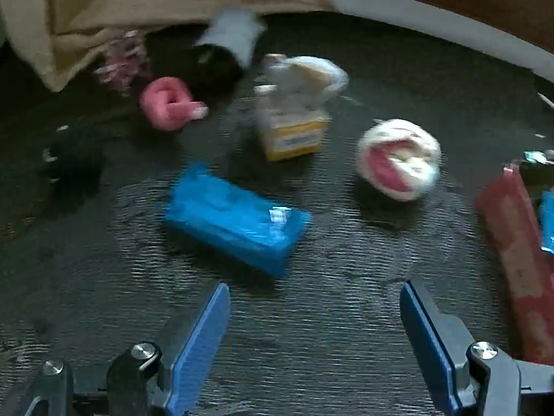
If the white-and-pink ball were pushed directly away from the centre of the photo, which way would it move in the image, right or left?

right

If the camera rolled a half turn around its lens axis, which side of the image would the white-and-pink ball be on, right or left?

left

